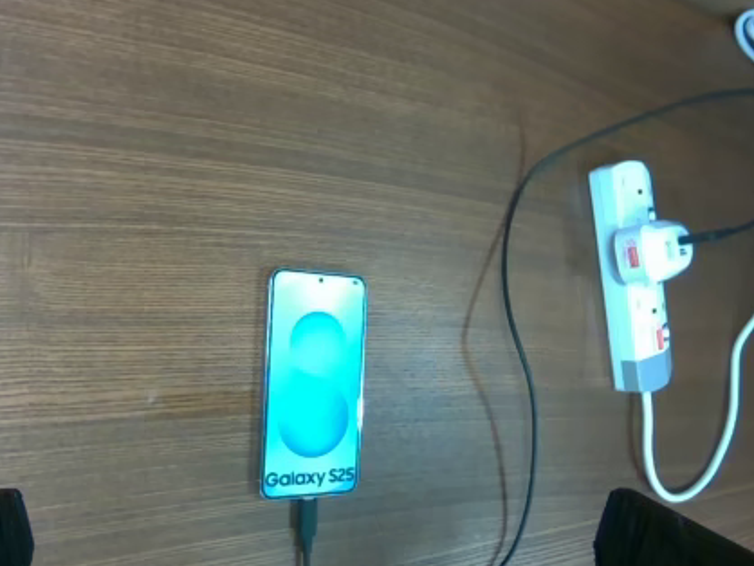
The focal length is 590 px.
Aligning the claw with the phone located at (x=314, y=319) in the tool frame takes 0.003 meters left and 0.100 meters down.
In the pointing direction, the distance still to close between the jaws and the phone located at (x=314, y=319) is 0.271 meters.
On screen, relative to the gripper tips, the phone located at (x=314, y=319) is higher.
